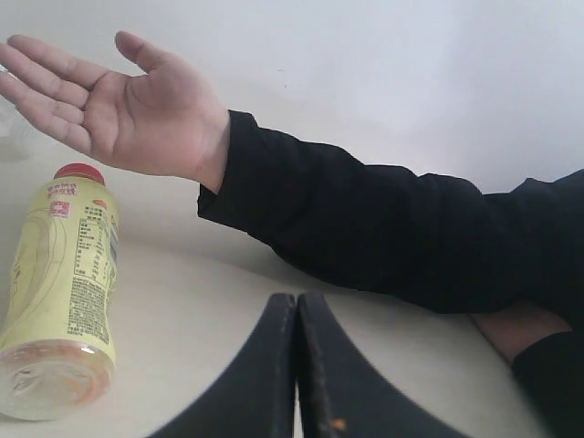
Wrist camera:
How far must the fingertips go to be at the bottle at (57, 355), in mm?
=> 168 millimetres
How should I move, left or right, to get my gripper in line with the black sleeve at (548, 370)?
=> right
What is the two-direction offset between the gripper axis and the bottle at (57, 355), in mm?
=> left 118 millimetres and down 80 millimetres
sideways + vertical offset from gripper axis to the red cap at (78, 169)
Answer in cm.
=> left 16.5 centimetres and down 2.6 centimetres
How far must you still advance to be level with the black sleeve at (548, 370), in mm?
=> 215 millimetres
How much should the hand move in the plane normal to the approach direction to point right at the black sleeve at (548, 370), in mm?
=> right 225 millimetres and down 201 millimetres
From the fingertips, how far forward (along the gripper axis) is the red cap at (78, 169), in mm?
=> 242 millimetres
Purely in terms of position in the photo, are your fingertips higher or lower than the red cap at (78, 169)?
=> lower
